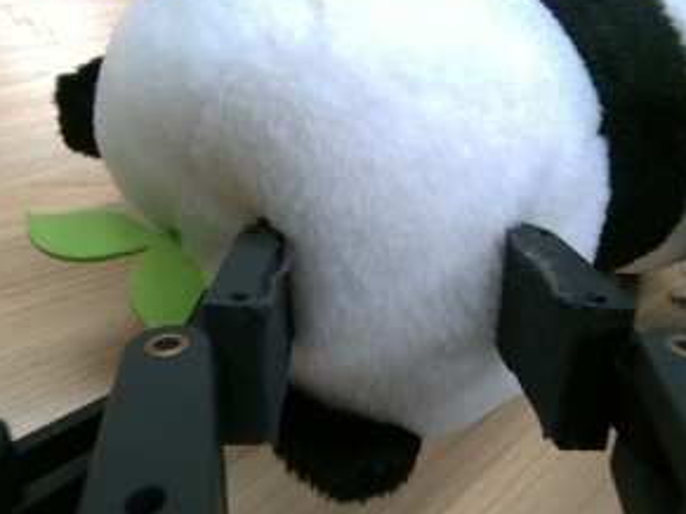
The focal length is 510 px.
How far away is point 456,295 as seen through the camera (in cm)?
9.2

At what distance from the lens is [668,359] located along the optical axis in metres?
0.07

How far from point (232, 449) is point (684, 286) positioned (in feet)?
0.73

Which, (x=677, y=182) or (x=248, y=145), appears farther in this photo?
(x=677, y=182)

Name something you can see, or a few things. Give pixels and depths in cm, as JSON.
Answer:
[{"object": "plush panda", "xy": [397, 159], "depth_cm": 8.6}]

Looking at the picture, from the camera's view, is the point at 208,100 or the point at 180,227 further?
the point at 180,227

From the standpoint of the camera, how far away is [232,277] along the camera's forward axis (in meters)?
0.08

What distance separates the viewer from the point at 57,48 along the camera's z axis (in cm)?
21.8

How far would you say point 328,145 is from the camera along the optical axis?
86 mm

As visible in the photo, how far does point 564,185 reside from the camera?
0.10 meters

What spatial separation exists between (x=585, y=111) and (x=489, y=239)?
0.152 feet

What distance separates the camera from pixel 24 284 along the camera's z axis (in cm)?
15.5

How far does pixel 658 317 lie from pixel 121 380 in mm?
233

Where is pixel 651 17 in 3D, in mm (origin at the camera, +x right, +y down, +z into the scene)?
(74, -57, 120)

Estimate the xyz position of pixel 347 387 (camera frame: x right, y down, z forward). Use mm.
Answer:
(1, 25, 96)

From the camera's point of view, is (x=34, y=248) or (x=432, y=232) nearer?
(x=432, y=232)

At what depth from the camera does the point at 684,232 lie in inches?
5.76

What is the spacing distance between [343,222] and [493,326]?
0.118 feet
